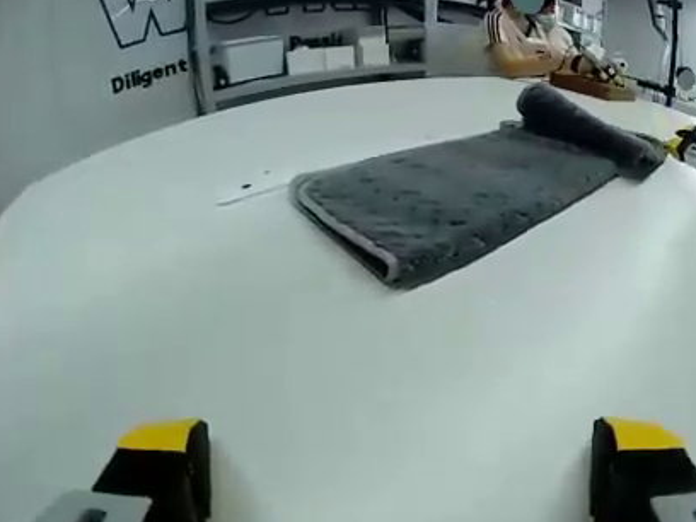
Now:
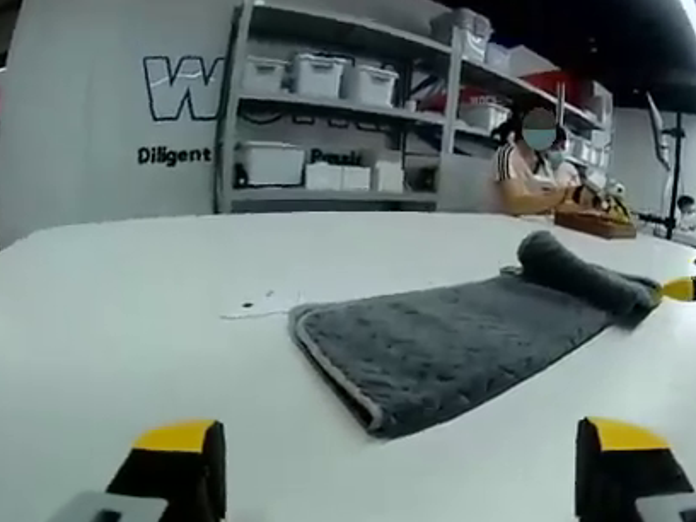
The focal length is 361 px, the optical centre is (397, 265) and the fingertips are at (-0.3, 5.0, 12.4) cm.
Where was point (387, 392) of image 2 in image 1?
[400, 241]
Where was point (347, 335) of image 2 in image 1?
[352, 193]
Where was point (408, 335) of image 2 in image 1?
[414, 186]
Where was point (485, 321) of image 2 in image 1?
[491, 170]
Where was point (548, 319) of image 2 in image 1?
[555, 167]
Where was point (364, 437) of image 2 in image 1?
[380, 288]
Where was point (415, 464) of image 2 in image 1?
[435, 310]
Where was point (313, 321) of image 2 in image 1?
[315, 187]
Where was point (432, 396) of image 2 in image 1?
[447, 241]
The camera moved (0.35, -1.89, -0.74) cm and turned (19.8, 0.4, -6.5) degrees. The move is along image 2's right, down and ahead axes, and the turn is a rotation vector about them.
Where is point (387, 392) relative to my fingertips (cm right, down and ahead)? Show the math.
Match in image 1: (400, 241)
Lens distortion: too large to triangulate
Depth: about 20.5 cm
Right of the camera: about -0.6 cm
Down from the camera: about 7.6 cm
From the fingertips = (right, down, depth) - fingertips = (-0.6, 7.6, 20.5) - (-0.3, 5.0, 12.4) = (-0.3, 2.6, 8.1) cm
Between the fingers? no
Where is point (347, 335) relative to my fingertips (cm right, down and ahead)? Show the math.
Match in image 1: (352, 193)
Lens distortion: too large to triangulate
Depth: about 27.5 cm
Right of the camera = (x - centre x) * depth / focal length = (347 - 397) * 27.5 / 361 = -3.8 cm
Down from the camera = (y - centre y) * depth / focal length = (335 - 265) * 27.5 / 361 = 5.3 cm
From the fingertips = (right, down, depth) - fingertips = (-3.8, 5.3, 27.5) - (-0.3, 5.0, 12.4) = (-3.5, 0.3, 15.1) cm
Between the fingers? no
